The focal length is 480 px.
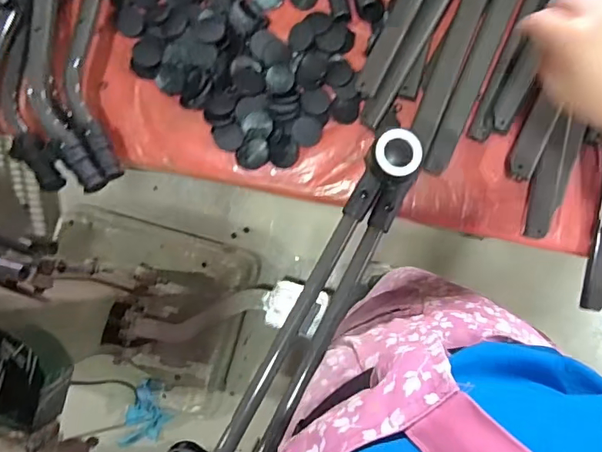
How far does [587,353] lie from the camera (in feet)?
3.849

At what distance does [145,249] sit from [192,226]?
14.4 centimetres

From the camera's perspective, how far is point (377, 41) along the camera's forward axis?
1.802ft

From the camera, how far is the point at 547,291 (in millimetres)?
1221

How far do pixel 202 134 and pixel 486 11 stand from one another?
1.169ft

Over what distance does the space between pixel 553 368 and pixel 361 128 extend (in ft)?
1.126

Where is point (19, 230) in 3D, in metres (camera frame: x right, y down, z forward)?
(-0.793, 0.018, 1.467)

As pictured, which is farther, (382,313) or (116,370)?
(116,370)

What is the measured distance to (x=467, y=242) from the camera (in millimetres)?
1322

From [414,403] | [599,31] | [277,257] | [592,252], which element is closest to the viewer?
[414,403]

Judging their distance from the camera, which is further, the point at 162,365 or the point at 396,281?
the point at 162,365

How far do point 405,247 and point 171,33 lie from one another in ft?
3.148

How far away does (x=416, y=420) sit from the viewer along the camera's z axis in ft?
0.758

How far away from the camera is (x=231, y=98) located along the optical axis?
0.579 meters

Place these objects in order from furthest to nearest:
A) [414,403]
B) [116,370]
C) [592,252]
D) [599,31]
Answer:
[116,370] → [592,252] → [599,31] → [414,403]

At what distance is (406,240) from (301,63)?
88.8 centimetres

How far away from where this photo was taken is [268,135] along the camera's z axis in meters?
0.578

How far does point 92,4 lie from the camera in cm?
56.5

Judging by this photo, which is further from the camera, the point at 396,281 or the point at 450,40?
the point at 396,281

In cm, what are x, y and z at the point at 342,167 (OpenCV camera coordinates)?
(5.1, -7.0, 57.5)

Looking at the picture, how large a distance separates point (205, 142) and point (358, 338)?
29.3cm

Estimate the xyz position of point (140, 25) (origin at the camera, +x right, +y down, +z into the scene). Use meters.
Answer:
(-0.187, -0.238, 0.610)

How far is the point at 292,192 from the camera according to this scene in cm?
57.8
